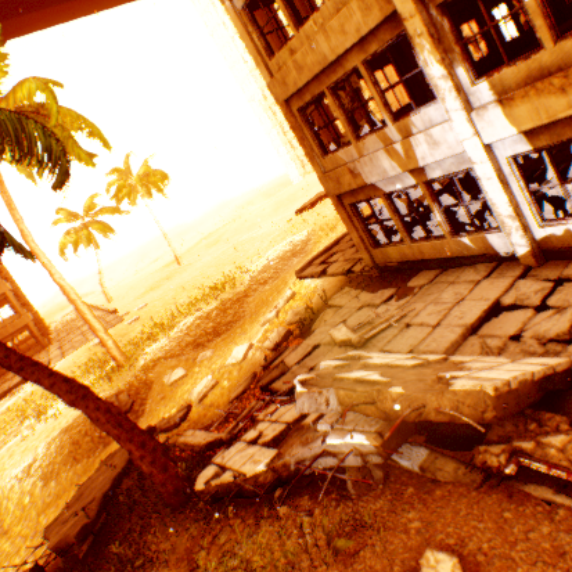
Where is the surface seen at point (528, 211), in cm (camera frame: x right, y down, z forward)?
(468, -149, 851)

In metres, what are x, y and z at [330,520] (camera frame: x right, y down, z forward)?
(0.52, 2.73, 5.59)

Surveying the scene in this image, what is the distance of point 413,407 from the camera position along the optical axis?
4.70 meters

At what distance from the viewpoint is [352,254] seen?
16.4 m

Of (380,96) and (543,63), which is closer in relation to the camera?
(543,63)

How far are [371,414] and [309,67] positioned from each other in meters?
8.51

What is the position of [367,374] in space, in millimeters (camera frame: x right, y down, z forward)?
(1064, 1119, 5954)

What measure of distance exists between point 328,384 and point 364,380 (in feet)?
1.55

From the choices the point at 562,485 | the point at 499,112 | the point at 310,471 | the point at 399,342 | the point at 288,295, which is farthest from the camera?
the point at 288,295

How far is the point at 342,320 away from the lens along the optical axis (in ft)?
39.2

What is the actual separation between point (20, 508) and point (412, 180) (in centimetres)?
1580

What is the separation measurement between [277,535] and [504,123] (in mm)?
7349

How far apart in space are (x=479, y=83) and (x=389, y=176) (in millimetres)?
3164

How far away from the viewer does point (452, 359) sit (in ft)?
21.9

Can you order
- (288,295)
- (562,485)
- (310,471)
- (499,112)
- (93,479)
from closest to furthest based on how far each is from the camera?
(562,485)
(310,471)
(499,112)
(93,479)
(288,295)

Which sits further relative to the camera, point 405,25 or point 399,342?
point 399,342

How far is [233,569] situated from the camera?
18.0 feet

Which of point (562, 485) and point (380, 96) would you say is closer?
point (562, 485)

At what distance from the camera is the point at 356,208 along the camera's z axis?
13.0 metres

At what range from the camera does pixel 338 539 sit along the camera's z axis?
5020 millimetres

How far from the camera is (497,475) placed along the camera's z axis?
5.24m

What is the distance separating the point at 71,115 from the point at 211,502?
18469 millimetres

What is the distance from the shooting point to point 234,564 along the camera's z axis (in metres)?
5.57
